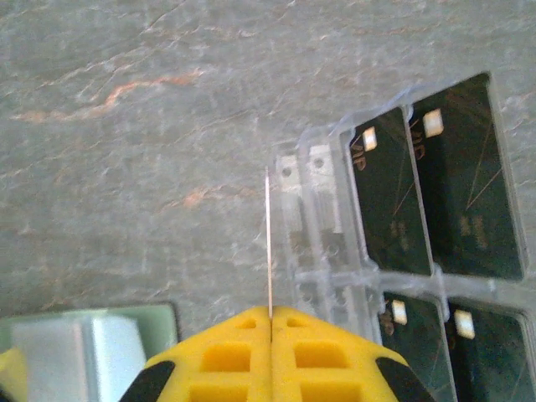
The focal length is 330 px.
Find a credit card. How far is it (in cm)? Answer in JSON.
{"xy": [471, 234], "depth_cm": 15.0}
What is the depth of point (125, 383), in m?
0.270
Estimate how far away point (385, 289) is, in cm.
18.7
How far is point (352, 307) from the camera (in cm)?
25.0
